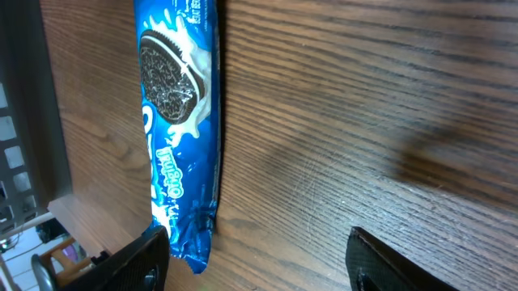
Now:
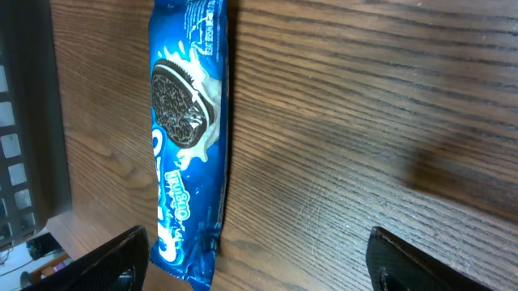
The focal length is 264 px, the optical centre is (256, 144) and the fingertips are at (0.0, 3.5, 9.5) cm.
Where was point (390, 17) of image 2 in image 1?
out of view
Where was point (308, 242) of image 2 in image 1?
[303, 218]
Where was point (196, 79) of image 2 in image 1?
[184, 50]
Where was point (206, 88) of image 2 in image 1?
[195, 60]
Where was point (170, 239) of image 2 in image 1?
[164, 218]
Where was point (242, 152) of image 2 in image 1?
[236, 128]
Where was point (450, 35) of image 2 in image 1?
out of view
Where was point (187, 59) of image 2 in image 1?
[174, 28]
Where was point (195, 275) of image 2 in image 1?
[191, 253]
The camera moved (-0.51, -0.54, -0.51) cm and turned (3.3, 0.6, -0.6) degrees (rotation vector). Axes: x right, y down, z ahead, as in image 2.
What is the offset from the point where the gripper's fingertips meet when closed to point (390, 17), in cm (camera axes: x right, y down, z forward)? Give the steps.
In image 1: out of view, so can't triangulate
Depth ~ 10.1 cm
Right of the camera = (x - centre x) * depth / focal length = (390 - 256) * 10.1 / 264 = 5.1 cm
Down from the camera = (y - centre y) * depth / focal length = (17 - 144) * 10.1 / 264 = -4.9 cm
From the fingertips = (right, down, depth) - fingertips = (5.1, -4.9, 10.1) - (0.0, 3.5, 9.5) = (5.1, -8.4, 0.6) cm
Between the fingers? no
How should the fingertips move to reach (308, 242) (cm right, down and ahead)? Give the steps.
In image 1: (303, 218)
Lens distortion: small
With the camera's turn undone = (303, 218) rotated by (-3.3, -0.6, 0.6) degrees = (300, 235)
Shift in x = 300 - 308 = -8 px, too small to triangulate
Depth ~ 14.8 cm
Right of the camera = (x - centre x) * depth / focal length = (308 - 256) * 14.8 / 264 = 2.9 cm
Down from the camera = (y - centre y) * depth / focal length = (242 - 144) * 14.8 / 264 = 5.5 cm
From the fingertips = (right, down, depth) - fingertips = (2.9, 5.5, 14.8) - (0.0, 3.5, 9.5) = (2.9, 2.0, 5.3) cm
Between the fingers? no
